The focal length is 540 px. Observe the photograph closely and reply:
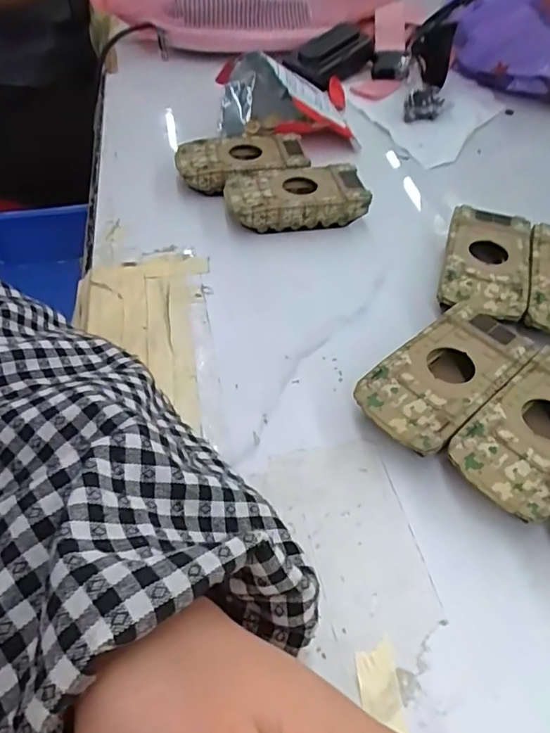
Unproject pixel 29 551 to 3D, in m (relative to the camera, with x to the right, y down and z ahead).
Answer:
(-0.064, 0.048, 0.141)

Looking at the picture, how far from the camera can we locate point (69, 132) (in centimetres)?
89.8

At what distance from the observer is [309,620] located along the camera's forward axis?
16.6cm

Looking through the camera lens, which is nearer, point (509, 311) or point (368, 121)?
point (509, 311)

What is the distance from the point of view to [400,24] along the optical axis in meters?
0.581

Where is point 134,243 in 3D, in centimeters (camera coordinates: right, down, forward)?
(-9.4, -8.3, 36.3)

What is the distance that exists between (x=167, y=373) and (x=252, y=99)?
0.305 meters

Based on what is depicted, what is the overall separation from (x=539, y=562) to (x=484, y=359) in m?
0.099

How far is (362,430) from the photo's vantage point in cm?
27.7

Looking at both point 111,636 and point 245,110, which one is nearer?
point 111,636

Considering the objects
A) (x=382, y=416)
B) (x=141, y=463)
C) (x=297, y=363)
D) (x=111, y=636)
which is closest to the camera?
(x=111, y=636)

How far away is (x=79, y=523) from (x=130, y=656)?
0.112ft

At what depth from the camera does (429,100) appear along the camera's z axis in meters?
0.491

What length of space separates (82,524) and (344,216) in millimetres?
298

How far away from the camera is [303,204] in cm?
36.8

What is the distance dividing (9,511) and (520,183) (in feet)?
1.554

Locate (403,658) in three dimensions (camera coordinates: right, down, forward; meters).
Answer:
(0.049, 0.112, 0.208)

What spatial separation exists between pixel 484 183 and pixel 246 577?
417 millimetres

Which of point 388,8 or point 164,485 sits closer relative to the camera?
point 164,485

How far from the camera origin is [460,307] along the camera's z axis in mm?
306

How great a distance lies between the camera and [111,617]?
0.116 m

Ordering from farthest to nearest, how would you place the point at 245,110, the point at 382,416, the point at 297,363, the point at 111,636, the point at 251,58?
the point at 245,110, the point at 251,58, the point at 297,363, the point at 382,416, the point at 111,636

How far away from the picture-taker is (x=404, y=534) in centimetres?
24.0
